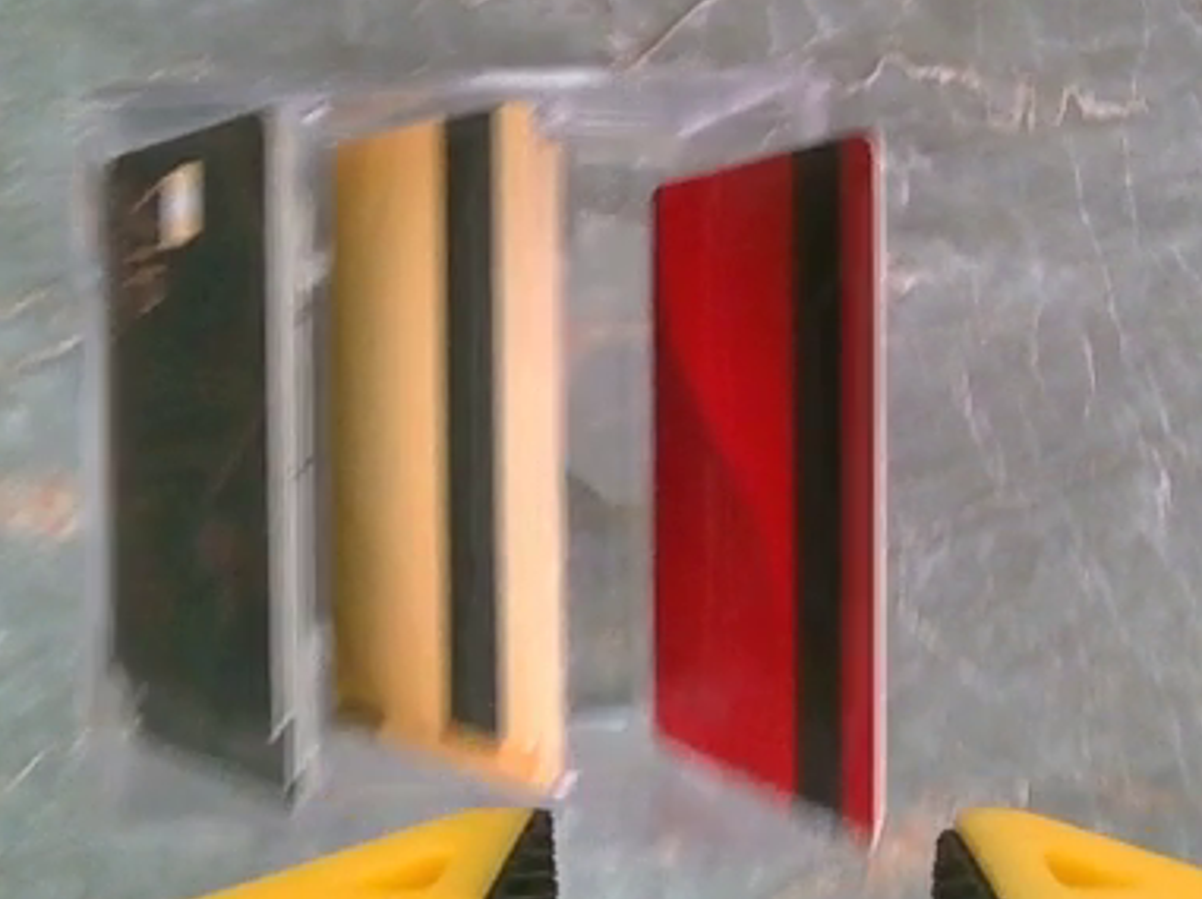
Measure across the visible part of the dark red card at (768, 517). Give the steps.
True size: about 8.2 cm
Edges: (768, 159), (768, 787)
Apparent size = 787 - 159 = 628 px
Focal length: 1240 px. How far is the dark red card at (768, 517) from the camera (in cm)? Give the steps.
Depth = focal length * true size / apparent size = 1240 * 8.2 / 628 = 16.2 cm
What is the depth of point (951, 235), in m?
0.225
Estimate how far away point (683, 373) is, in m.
0.178
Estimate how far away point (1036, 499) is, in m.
0.227
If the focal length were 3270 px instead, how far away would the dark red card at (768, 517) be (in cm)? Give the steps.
Depth = focal length * true size / apparent size = 3270 * 8.2 / 628 = 42.7 cm
